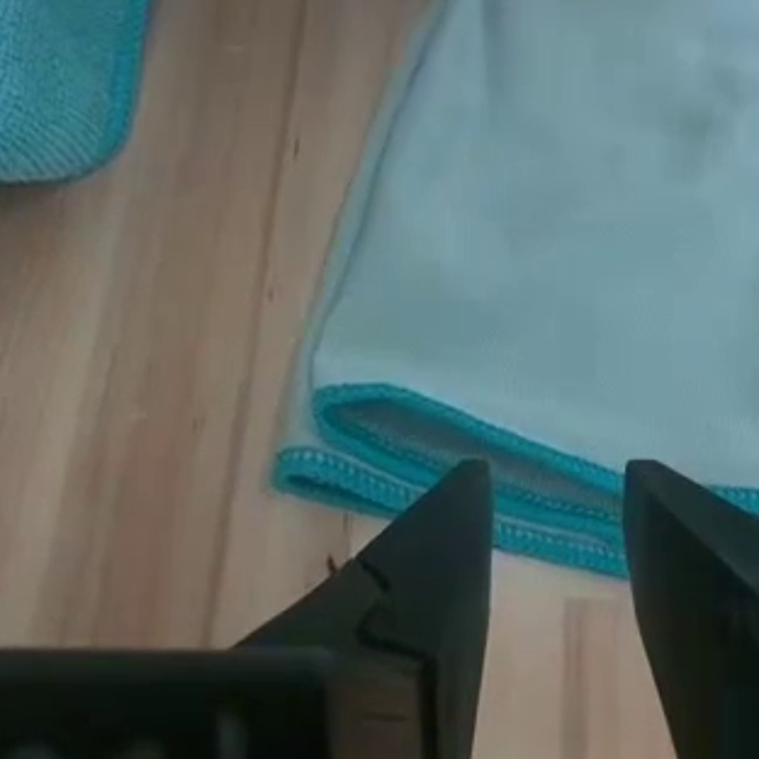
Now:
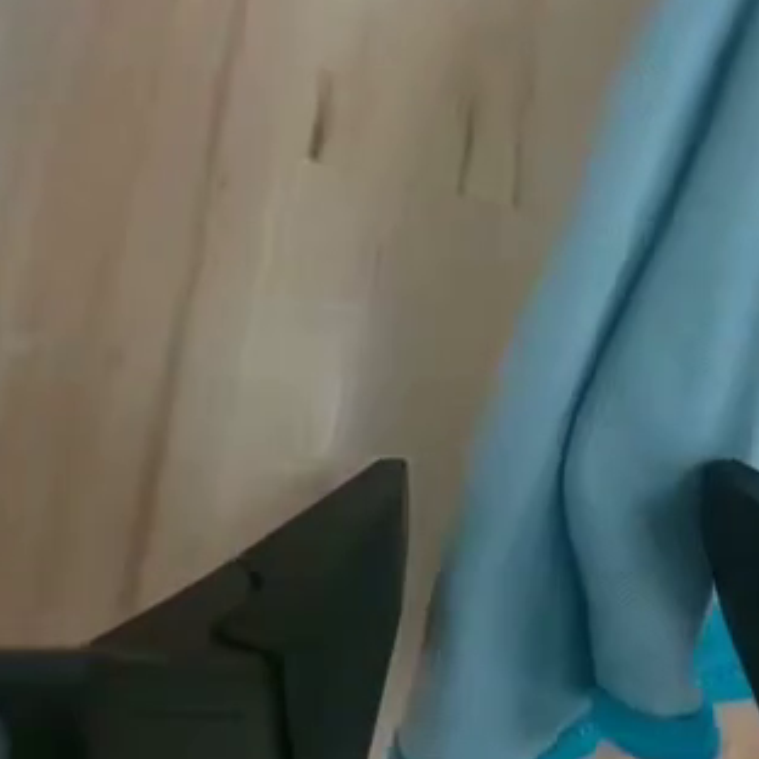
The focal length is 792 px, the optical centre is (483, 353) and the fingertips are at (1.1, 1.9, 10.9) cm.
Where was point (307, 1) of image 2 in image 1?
[321, 163]
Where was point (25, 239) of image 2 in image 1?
[139, 343]
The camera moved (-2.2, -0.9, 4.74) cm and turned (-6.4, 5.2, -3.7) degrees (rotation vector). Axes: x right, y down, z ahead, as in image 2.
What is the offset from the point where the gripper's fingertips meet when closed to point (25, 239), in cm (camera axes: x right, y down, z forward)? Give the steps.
Same point in image 1: (139, 343)
Lens distortion: small, but there's too little parallax to triangulate reliably
Depth by eye ≈ 12.0 cm
Right of the camera = (x - centre x) * depth / focal length = (25 - 483) * 12.0 / 792 = -6.9 cm
Down from the camera = (y - centre y) * depth / focal length = (239 - 353) * 12.0 / 792 = -1.7 cm
From the fingertips = (right, down, depth) - fingertips = (-6.9, -1.7, 12.0) - (1.1, 1.9, 10.9) = (-8.0, -3.6, 1.1) cm
Between the fingers? no
